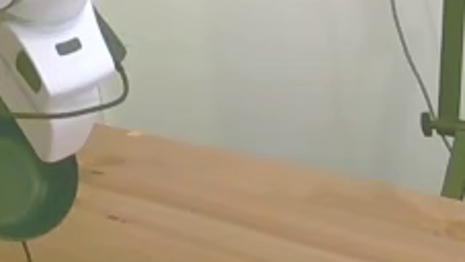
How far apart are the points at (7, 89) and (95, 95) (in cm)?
8.6
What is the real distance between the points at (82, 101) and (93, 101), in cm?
1.0
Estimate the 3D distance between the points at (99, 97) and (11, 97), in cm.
8.3
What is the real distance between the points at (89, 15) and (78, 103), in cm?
6.9
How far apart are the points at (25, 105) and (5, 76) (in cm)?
3.3
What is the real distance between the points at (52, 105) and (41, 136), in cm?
4.7
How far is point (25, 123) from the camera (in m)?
0.67
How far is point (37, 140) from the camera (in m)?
0.66
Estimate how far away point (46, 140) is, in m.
0.64
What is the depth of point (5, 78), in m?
0.67
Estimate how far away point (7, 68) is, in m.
0.66
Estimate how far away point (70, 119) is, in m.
0.62
